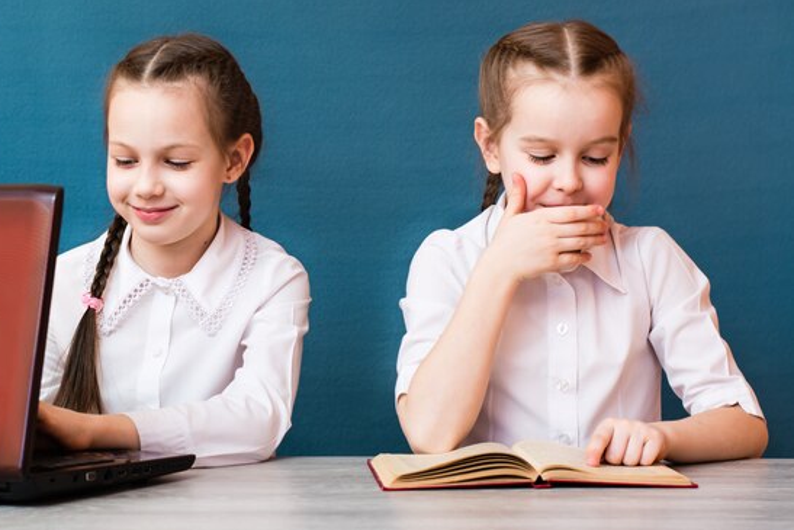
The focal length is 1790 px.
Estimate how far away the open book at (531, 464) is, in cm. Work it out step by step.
Endpoints: (370, 470), (673, 468)
True size ≈ 25.2 cm
Size in pixels = sqrt((673 - 370)^2 + (470 - 468)^2) = 303 px
Depth = focal length * true size / size in pixels = 1790 * 25.2 / 303 = 148.9 cm
